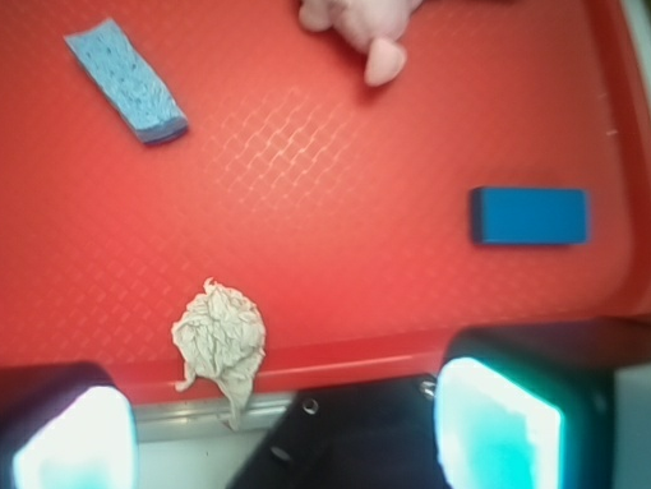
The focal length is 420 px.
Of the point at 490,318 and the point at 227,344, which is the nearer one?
the point at 227,344

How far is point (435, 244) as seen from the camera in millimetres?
235

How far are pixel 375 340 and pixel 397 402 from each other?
0.108 feet

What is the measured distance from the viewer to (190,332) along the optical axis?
19.0 cm

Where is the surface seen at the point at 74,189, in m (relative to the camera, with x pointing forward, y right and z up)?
(0.210, -0.133, 0.029)

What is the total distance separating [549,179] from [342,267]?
0.430 ft

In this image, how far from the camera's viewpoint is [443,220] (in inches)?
9.32

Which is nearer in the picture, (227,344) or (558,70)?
(227,344)

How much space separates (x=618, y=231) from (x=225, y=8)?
26.2 cm

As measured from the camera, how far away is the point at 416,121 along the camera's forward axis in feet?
0.779

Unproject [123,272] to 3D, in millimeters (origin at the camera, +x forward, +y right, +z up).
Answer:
(212, -106, -15)

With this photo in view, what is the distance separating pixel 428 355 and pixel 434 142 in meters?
0.115

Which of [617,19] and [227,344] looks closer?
[227,344]

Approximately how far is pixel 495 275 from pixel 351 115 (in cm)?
11.9

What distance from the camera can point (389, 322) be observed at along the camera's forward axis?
230 mm

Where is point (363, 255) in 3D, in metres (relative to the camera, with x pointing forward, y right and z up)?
(0.230, 0.020, -0.006)

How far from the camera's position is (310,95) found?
0.755ft

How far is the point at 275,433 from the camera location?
20.4 cm

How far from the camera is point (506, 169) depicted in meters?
0.243

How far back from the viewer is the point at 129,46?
199 mm

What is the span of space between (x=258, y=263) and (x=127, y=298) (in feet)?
0.235
